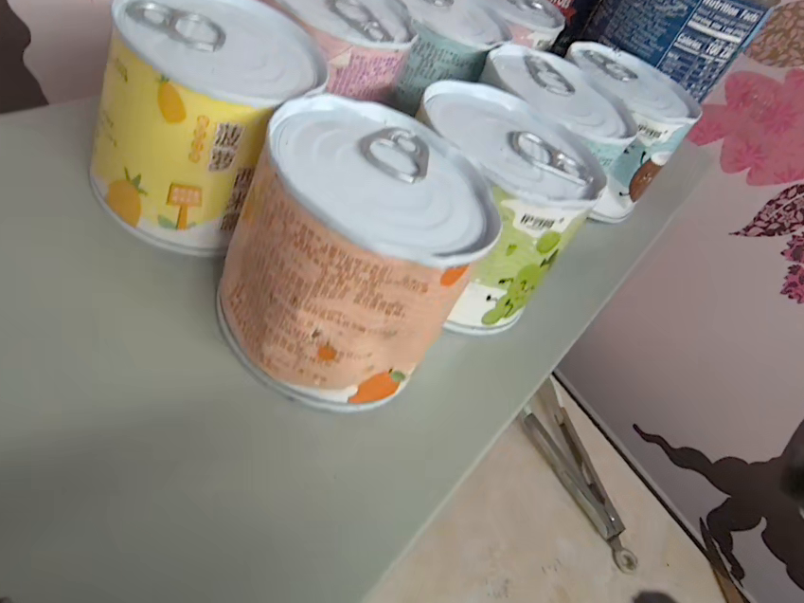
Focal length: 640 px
Q: In this image, is the orange can narrower than 100 mm? Yes or no?
A: Yes.
Q: Length of the orange can (longest side)? Give it in millimeters. Just the number.
A: 94
Q: Find the depth of the orange can. Give it in millimeters. Just the number.
A: 165
